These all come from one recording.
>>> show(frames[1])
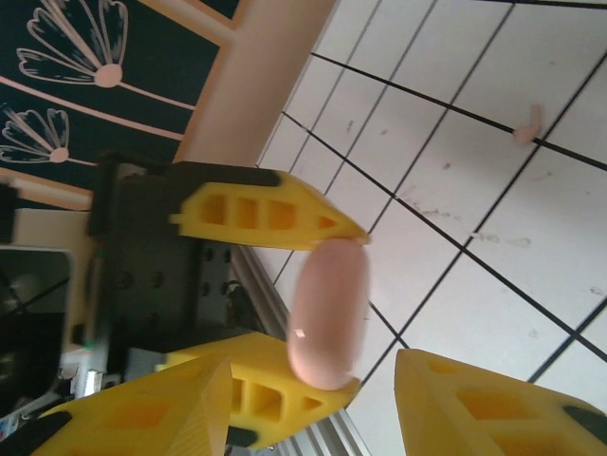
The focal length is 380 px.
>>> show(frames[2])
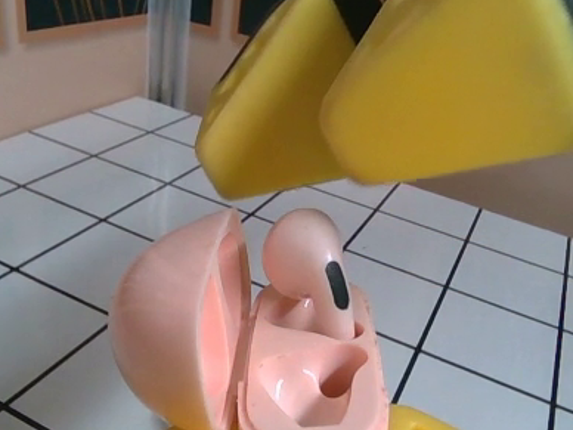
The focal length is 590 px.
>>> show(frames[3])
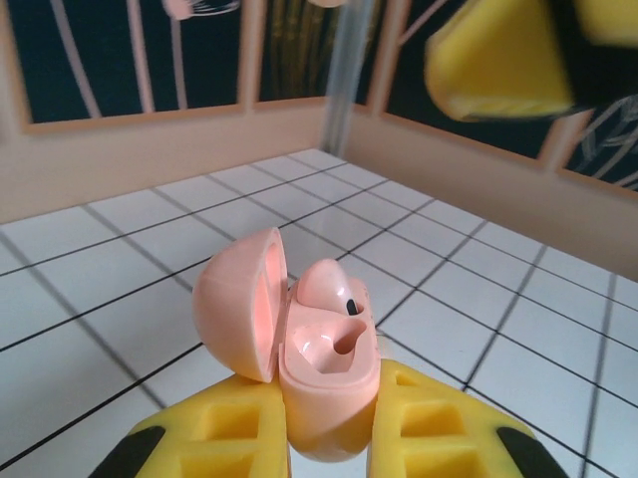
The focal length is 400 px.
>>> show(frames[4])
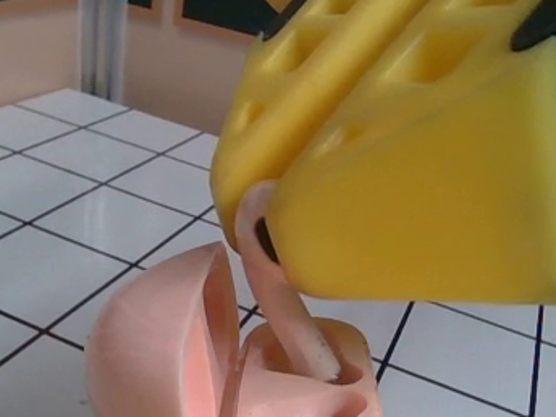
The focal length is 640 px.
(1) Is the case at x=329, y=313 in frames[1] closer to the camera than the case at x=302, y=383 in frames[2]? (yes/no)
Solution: No.
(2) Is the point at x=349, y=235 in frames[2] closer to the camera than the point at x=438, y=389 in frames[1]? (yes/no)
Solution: No.
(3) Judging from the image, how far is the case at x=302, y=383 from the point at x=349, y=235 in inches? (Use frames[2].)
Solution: Roughly 19.5 inches.
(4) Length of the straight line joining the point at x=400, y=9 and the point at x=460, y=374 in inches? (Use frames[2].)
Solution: Roughly 14.9 inches.
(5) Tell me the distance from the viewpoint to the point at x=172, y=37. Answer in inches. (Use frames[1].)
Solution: Roughly 22.3 inches.
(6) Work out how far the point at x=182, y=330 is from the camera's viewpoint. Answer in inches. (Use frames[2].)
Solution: Roughly 2.9 inches.
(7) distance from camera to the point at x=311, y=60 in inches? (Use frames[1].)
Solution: Roughly 22.9 inches.
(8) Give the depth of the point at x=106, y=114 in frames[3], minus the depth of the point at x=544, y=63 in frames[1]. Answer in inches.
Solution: 7.9 inches.
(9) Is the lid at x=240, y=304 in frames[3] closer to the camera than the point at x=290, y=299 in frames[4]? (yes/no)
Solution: Yes.
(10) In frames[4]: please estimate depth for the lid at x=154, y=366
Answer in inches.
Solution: Roughly 2.7 inches.
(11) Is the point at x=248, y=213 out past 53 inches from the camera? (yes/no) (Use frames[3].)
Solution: No.
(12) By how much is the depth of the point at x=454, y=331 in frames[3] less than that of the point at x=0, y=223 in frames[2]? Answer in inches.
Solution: 3.4 inches.
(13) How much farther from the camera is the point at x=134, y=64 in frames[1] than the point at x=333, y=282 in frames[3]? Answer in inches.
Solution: 18.5 inches.
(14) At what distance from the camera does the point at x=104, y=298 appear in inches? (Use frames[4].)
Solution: Roughly 17.3 inches.
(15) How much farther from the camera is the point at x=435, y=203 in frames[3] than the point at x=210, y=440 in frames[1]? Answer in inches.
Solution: 25.2 inches.
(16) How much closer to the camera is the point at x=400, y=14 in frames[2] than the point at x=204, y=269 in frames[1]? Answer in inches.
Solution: 3.2 inches.
